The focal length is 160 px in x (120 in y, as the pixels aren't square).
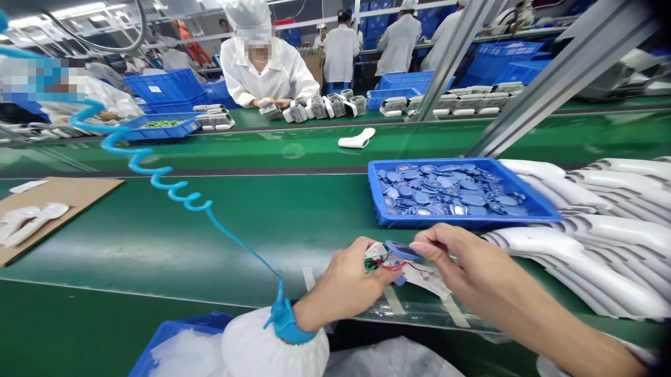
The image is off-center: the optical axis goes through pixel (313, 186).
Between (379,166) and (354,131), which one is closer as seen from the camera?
(379,166)

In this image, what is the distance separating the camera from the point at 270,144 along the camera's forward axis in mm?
1262

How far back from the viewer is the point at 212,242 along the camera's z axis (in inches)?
13.33

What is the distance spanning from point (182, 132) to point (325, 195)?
74.2 cm

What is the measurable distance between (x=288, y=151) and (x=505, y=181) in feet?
3.799

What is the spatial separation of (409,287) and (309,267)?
0.155m

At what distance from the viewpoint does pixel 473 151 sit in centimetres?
35.9

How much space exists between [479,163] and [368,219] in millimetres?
277

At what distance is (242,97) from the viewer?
0.936 metres

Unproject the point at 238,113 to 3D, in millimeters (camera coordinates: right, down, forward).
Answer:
(-500, -650, 1095)

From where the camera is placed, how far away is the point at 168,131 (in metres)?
0.679

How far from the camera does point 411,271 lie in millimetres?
228

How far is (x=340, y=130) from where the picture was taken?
2.548 feet

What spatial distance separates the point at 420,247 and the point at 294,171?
1.206 ft

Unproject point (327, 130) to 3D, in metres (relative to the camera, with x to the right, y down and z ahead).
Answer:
(0.068, -0.359, 0.788)

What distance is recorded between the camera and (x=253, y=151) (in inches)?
49.06

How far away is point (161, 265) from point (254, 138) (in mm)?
1183

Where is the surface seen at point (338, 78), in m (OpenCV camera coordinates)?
(0.407, -2.288, 2.614)

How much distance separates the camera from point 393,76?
1.733 meters
